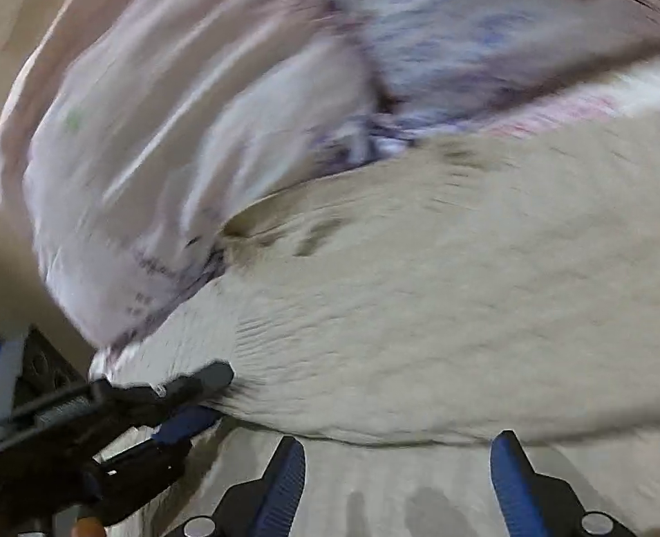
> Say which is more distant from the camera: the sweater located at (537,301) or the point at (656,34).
the point at (656,34)
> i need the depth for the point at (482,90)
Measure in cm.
25.3 centimeters
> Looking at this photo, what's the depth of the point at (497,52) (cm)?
22.8 centimeters
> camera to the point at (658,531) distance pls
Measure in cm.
7.1 centimeters
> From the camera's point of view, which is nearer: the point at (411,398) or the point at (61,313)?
the point at (411,398)
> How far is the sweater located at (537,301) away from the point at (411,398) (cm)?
6.3 centimeters
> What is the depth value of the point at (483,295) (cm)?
17.0 centimeters
